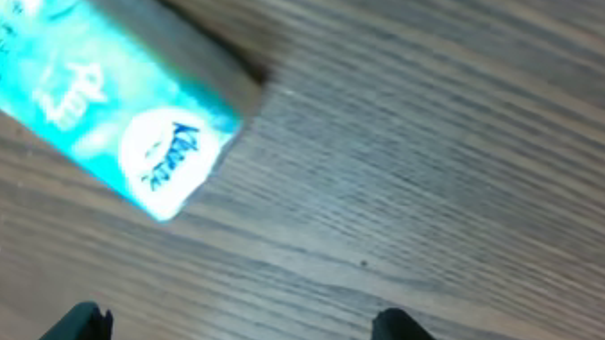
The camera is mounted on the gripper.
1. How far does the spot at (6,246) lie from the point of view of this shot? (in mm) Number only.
242
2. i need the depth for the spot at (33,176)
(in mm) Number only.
216
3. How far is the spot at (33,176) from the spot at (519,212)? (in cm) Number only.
17.1
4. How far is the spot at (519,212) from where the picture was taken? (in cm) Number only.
17.4
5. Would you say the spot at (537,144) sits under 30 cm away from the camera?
Yes.
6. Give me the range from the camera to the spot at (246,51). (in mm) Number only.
166
